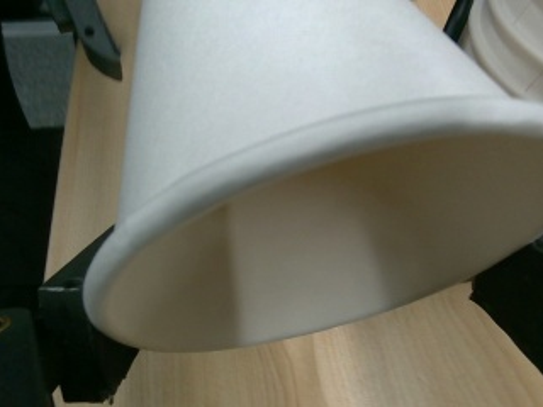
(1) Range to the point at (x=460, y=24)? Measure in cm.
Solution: 13.2 centimeters
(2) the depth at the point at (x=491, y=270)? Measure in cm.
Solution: 8.1 centimeters
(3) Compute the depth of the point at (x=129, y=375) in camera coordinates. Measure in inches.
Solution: 7.3 inches
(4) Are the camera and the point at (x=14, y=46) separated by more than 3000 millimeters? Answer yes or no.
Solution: no
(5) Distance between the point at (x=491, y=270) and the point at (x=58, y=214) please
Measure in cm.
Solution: 22.6 centimeters
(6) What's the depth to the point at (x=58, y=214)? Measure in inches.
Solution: 8.8 inches
